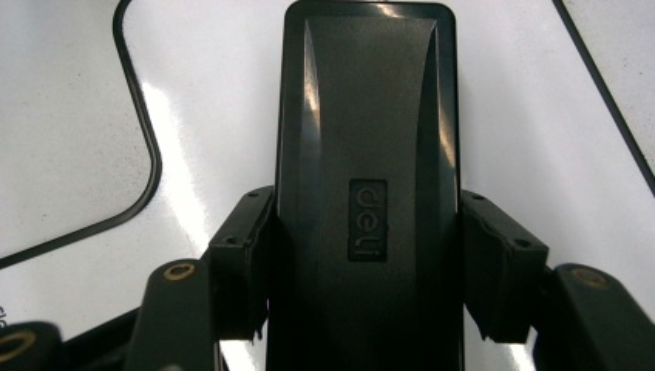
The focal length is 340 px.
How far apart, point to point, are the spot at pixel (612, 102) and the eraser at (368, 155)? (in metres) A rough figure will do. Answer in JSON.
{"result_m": 0.11}
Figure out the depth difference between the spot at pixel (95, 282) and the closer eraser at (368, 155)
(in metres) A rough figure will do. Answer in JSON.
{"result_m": 0.03}
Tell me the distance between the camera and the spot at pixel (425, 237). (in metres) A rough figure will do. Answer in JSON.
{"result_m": 0.08}
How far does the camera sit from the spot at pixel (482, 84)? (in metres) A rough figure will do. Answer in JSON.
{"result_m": 0.12}
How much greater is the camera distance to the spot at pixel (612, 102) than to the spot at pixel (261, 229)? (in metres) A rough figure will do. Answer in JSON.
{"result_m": 0.05}
